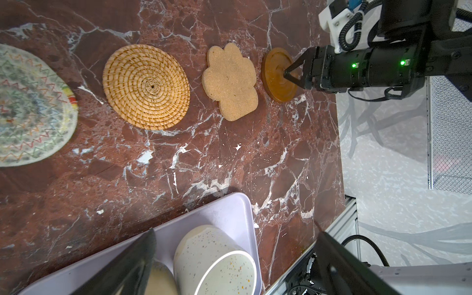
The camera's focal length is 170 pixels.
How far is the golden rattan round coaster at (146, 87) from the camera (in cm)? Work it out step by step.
Actual span ≈ 10.5 cm
Edges: (129, 122), (164, 51)
Span in pixels = √((164 − 129)² + (122 − 51)²) = 79 px
Depth = focal length × actual span / span in pixels = 170 × 10.5 / 79 = 22.6 cm
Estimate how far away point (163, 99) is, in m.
0.236
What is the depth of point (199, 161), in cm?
27.3
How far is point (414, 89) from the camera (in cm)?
23.0
